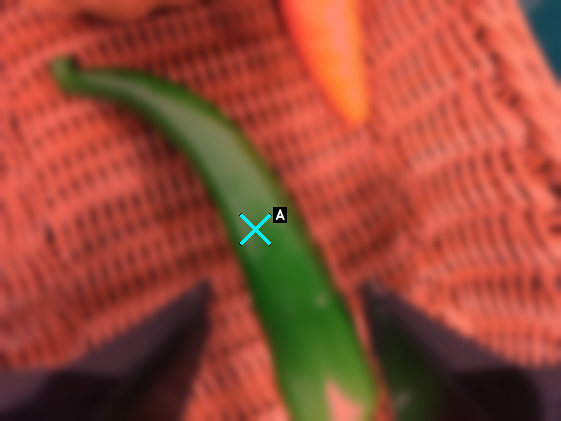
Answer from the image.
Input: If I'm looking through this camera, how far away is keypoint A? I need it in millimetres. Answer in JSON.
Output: {"answer_mm": 126}
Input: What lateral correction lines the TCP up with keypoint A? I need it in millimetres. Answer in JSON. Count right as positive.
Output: {"right_mm": -10}
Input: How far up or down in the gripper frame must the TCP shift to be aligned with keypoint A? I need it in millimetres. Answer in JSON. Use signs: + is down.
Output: {"down_mm": -22}
